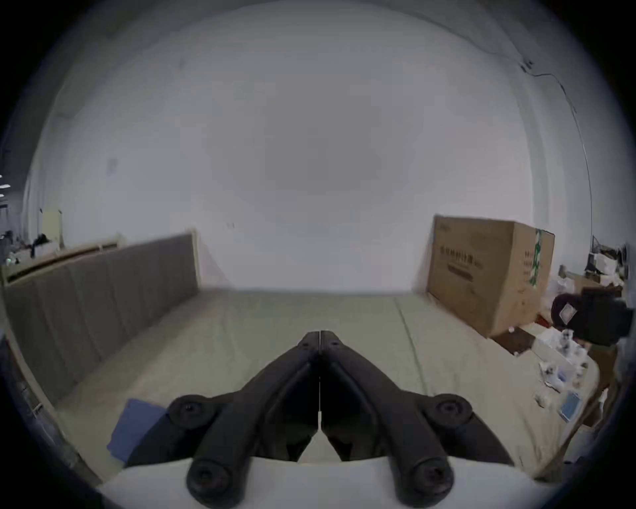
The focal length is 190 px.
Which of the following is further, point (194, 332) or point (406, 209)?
point (406, 209)

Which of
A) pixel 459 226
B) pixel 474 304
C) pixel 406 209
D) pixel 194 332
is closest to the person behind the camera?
pixel 194 332

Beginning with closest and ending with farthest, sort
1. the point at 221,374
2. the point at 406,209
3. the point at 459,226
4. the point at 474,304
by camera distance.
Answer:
1. the point at 221,374
2. the point at 474,304
3. the point at 459,226
4. the point at 406,209

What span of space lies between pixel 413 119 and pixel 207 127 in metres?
1.32

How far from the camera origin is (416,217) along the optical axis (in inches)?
40.37

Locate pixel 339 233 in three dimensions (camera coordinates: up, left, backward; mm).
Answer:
(124, -120, -1050)

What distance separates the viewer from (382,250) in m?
1.07

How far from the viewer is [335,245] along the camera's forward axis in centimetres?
106.3

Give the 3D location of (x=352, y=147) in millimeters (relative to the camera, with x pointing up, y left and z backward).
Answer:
(608, -196, -945)

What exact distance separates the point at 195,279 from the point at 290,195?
75.1cm

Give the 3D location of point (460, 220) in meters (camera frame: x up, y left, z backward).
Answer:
(0.191, -0.775, -0.824)

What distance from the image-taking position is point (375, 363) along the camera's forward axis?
1.684 feet

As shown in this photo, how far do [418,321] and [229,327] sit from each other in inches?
32.12

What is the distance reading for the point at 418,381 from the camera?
41.1cm

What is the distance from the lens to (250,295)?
101.4cm

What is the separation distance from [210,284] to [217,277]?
0.288ft

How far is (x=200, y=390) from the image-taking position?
35.4 cm

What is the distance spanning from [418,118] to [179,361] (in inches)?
66.34

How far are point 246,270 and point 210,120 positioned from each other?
3.400 ft

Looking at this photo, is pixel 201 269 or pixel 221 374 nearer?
pixel 221 374

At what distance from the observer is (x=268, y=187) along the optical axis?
99.8 centimetres

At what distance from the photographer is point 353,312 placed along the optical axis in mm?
852
